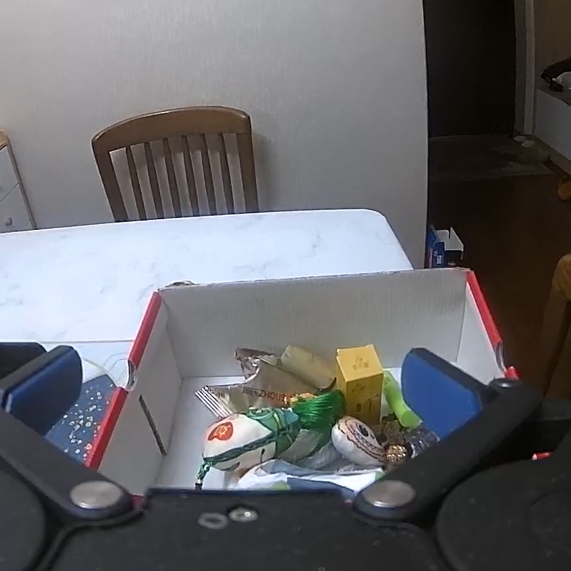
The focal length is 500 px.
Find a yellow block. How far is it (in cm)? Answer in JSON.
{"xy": [360, 375], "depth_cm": 36.0}
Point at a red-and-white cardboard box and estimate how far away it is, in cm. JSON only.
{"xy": [153, 432], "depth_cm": 37.9}
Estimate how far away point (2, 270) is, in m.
0.738
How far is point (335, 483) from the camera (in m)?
0.299
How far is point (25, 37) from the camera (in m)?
1.292
